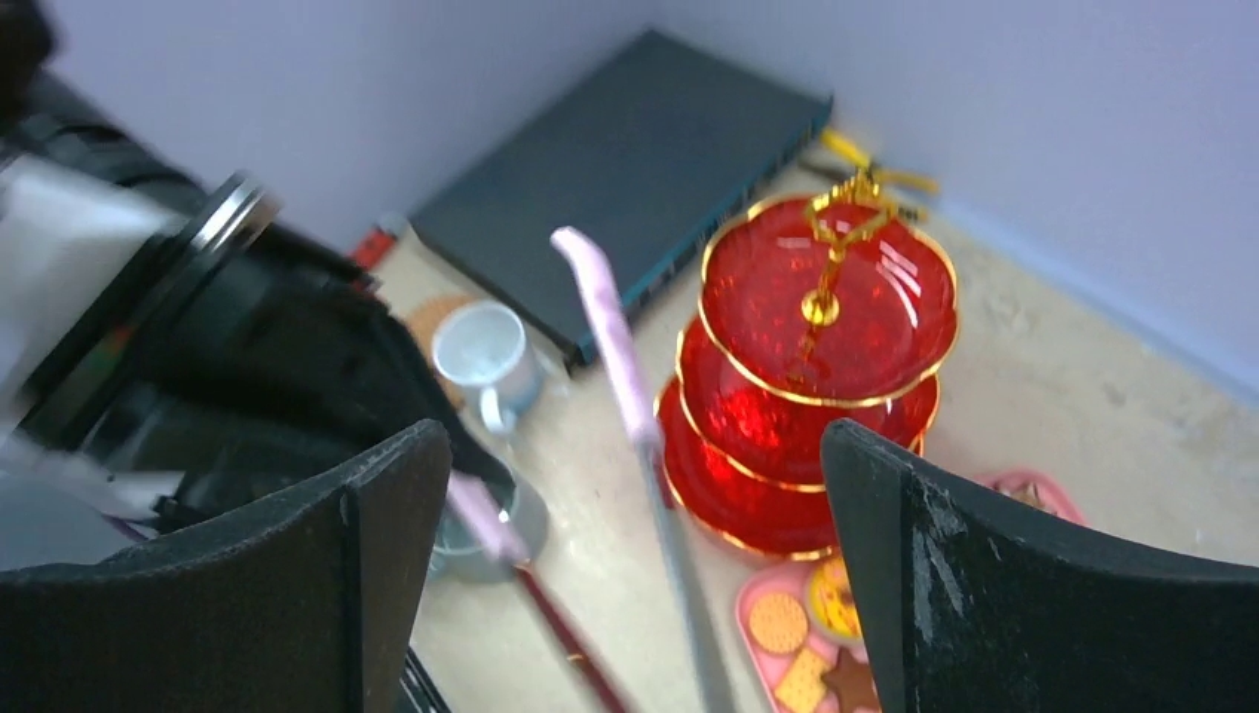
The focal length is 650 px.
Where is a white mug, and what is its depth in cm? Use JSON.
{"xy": [483, 349], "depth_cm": 61.4}
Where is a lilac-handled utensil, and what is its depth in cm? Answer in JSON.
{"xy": [469, 498], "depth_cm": 21.7}
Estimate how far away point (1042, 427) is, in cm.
59.5
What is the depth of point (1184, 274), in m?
0.593
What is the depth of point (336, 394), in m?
0.182
